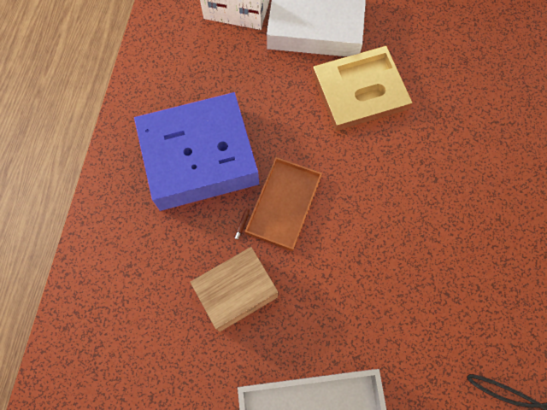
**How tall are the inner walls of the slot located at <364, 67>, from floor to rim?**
1.5 centimeters

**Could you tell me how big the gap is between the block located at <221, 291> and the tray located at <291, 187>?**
2.6 centimeters

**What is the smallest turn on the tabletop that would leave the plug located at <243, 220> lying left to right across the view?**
71 deg

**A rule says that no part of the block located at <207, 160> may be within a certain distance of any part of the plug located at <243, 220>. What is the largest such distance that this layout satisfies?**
3.5 centimeters

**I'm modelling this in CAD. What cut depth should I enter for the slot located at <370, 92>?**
1.9 centimeters

